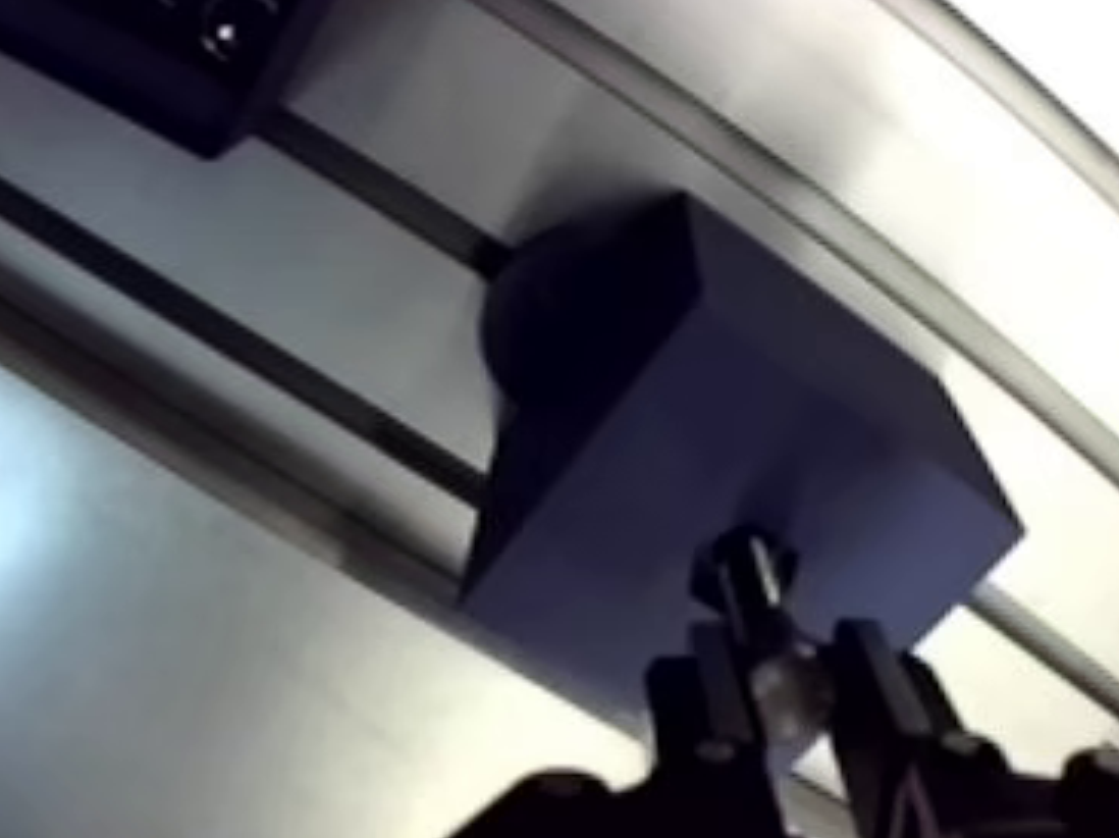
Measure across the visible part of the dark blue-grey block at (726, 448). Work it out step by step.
Real size ≈ 9.2 cm
Edges: (554, 675), (836, 306)
Size in pixels = √((836 - 554)² + (675 - 306)²) = 464 px
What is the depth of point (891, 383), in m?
0.218
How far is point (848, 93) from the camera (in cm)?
22.7
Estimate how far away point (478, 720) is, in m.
0.302
